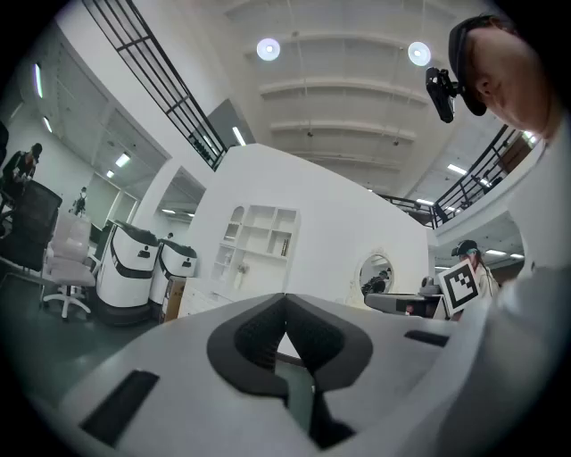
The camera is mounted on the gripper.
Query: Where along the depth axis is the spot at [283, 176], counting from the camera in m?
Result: 2.30 m
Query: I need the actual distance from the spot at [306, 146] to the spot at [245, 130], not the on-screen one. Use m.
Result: 2.74 m
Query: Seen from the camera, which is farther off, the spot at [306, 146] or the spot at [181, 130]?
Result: The spot at [306, 146]
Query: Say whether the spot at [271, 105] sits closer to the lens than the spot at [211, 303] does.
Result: Nope
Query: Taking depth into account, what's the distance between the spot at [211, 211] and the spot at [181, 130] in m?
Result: 1.79 m
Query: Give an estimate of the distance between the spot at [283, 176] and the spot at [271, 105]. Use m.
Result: 3.93 m
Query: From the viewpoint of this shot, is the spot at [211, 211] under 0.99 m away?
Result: Nope
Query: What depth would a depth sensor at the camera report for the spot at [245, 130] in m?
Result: 3.82 m
